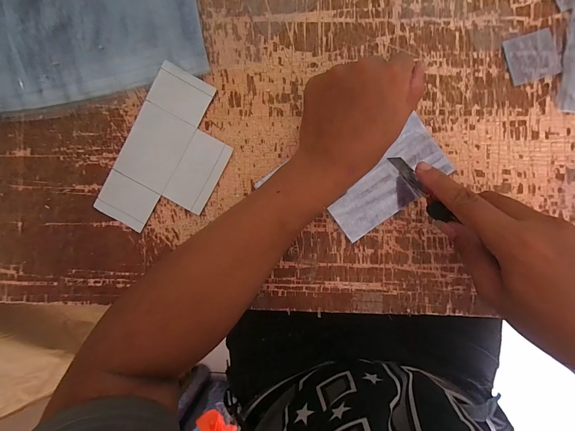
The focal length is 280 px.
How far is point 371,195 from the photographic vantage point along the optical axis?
0.920ft

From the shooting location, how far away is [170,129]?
29.0 centimetres

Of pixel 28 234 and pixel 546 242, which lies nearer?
pixel 546 242

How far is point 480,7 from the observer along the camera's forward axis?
0.285 metres

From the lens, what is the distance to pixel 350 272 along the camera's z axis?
286 mm

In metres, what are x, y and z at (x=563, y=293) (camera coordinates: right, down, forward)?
(0.176, 0.050, 0.179)

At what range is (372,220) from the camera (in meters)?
0.281

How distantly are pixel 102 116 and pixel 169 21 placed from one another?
0.122 m

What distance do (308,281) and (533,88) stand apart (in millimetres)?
295

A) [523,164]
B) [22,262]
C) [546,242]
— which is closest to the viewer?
[546,242]

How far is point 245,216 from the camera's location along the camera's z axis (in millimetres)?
239

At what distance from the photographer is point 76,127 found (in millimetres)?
303

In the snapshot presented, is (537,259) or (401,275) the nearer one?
(537,259)

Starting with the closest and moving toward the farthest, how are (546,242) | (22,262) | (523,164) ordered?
(546,242) < (523,164) < (22,262)

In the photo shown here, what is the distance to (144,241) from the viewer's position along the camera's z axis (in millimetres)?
297

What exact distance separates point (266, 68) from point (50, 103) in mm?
232

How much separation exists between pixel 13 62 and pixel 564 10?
1.845 ft

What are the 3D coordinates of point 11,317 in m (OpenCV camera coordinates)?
(-0.651, 0.241, 0.663)

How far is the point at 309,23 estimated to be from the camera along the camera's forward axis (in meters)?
0.292

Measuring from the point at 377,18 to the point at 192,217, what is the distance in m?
0.281

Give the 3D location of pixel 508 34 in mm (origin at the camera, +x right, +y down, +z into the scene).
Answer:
(221, -181, 281)

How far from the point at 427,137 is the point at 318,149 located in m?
0.122

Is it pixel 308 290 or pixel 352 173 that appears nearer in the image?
pixel 352 173
